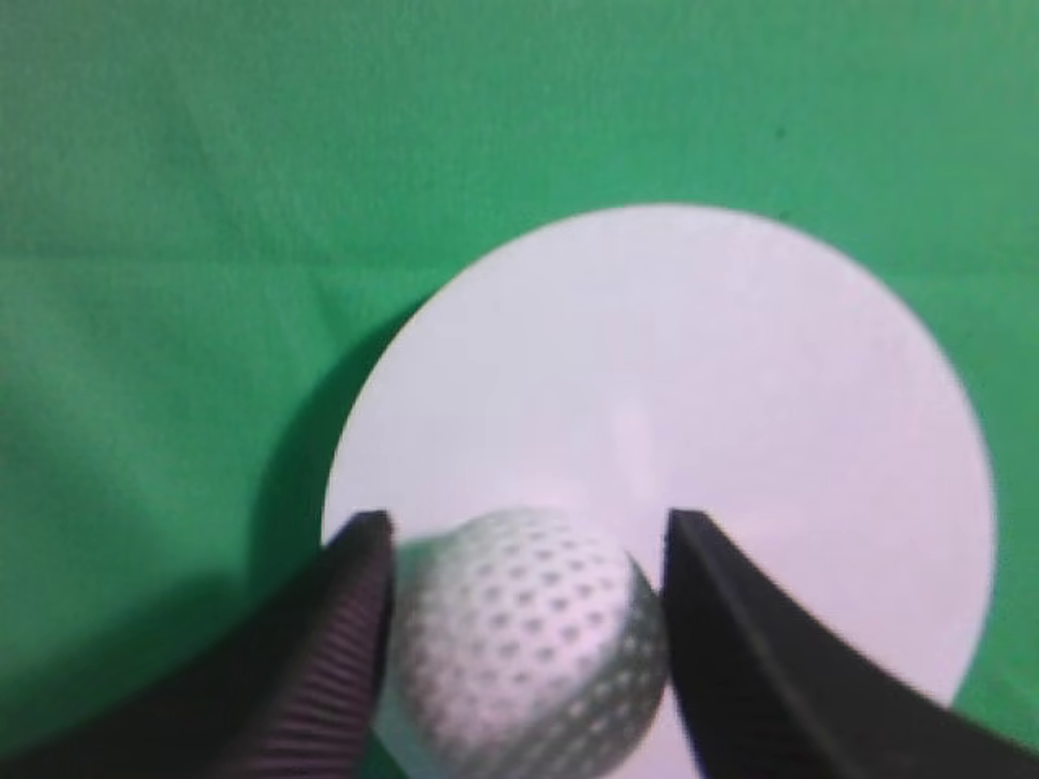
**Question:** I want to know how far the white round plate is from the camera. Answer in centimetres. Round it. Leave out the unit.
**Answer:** 15

